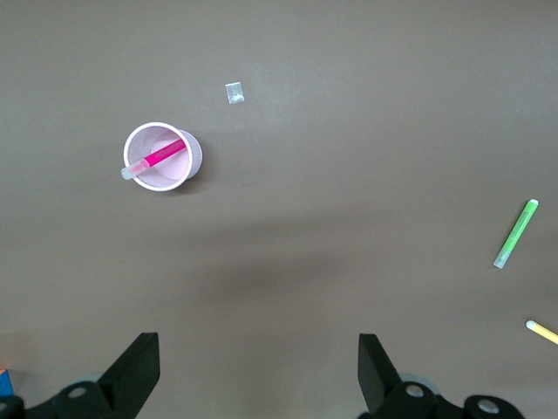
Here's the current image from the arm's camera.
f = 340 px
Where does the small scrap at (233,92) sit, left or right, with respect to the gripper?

left

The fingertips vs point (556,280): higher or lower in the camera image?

lower

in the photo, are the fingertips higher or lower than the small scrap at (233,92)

lower

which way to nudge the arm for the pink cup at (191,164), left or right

left

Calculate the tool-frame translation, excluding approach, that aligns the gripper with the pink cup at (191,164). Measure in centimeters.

11.5 cm left, 10.3 cm up

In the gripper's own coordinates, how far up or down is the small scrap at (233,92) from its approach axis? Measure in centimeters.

21.7 cm up

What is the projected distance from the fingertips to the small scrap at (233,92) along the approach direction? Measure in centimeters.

37.7 cm

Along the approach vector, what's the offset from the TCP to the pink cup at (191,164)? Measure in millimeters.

312 mm

